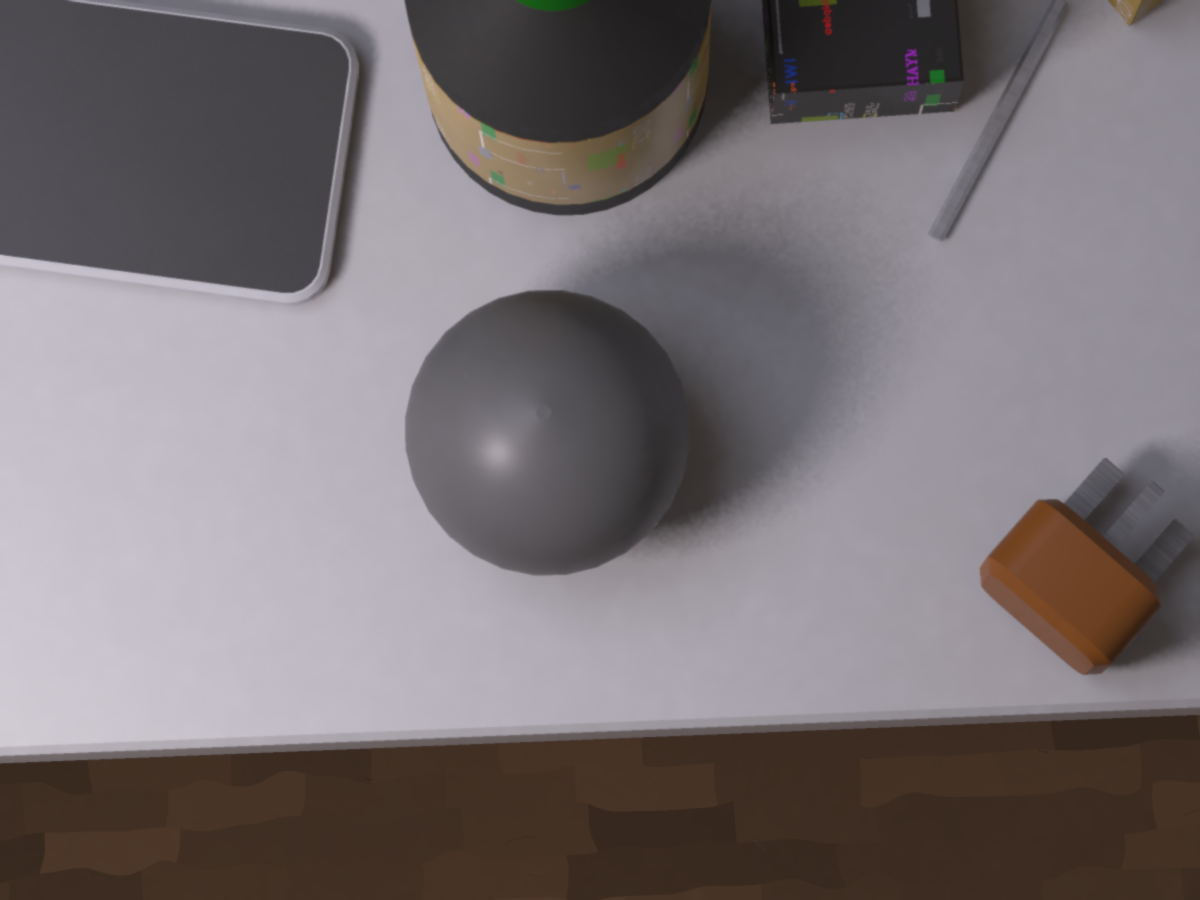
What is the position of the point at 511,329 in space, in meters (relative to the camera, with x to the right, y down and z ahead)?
(-0.020, -0.028, 1.034)

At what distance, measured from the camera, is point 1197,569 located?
1083 mm

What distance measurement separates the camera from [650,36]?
0.985 metres

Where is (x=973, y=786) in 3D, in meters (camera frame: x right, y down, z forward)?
(0.160, 0.144, 1.942)

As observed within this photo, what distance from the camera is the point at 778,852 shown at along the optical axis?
193.9cm

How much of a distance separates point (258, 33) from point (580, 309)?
118 mm

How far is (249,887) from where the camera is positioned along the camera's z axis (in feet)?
6.367

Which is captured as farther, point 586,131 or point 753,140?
point 753,140

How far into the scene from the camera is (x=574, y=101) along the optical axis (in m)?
0.988

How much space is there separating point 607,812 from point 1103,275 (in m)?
0.880

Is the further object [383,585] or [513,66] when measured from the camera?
[383,585]

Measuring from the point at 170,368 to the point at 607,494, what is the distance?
0.127 metres

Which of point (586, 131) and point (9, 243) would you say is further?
point (9, 243)

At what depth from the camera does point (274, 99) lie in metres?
1.093

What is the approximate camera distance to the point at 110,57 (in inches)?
43.12

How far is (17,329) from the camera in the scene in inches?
43.12

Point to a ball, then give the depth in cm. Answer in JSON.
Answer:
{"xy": [547, 432], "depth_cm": 102.3}

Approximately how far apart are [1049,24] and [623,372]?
15.0 cm
